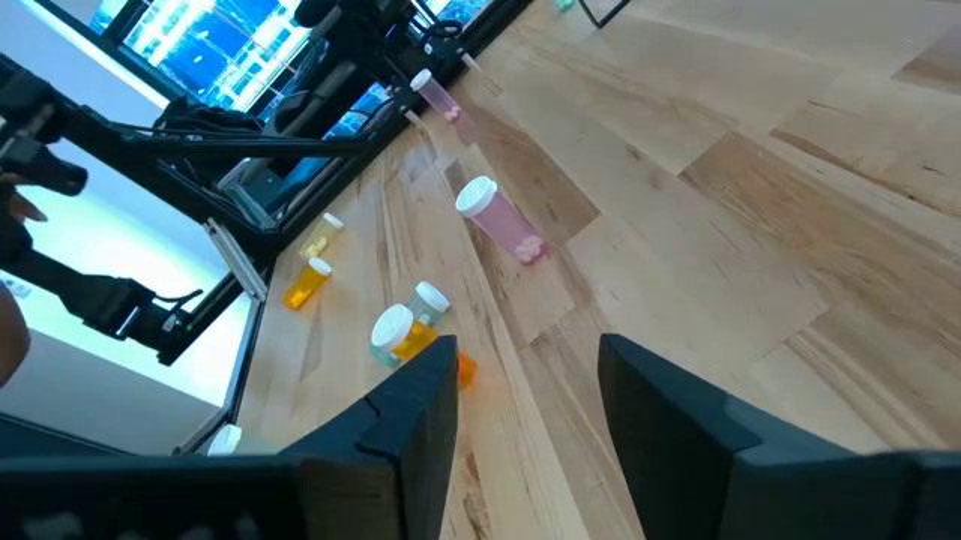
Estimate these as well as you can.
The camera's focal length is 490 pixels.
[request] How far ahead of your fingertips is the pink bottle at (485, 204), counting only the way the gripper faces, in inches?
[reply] 7.2
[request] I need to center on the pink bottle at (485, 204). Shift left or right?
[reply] left
